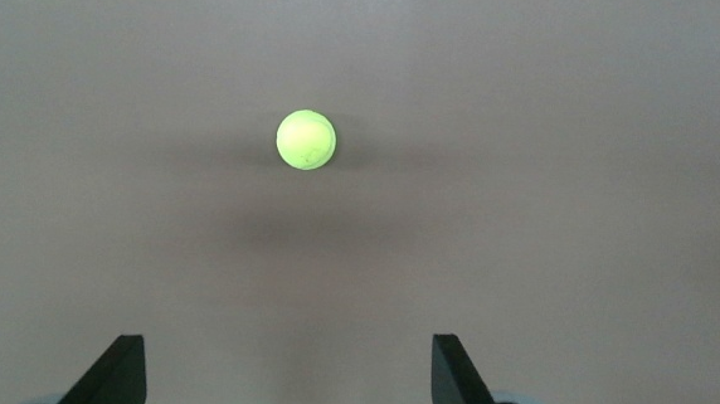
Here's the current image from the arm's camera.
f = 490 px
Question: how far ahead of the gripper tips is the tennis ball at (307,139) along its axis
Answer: The tennis ball at (307,139): 0.365 meters.

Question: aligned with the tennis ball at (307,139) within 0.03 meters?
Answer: no

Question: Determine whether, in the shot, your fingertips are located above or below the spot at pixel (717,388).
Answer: The fingertips appear above the spot at pixel (717,388) in the shot.

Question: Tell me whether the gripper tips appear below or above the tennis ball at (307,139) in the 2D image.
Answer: The gripper tips appear below the tennis ball at (307,139) in the 2D image.

